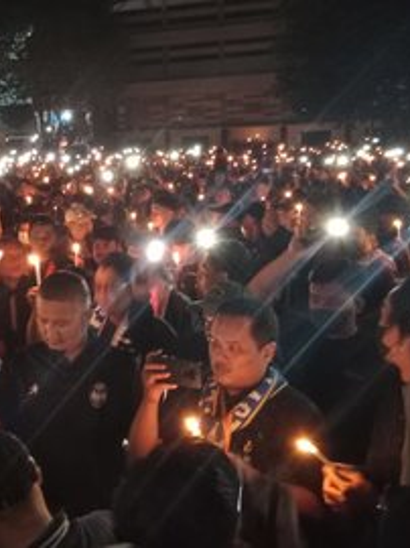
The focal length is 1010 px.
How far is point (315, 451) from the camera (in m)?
3.355
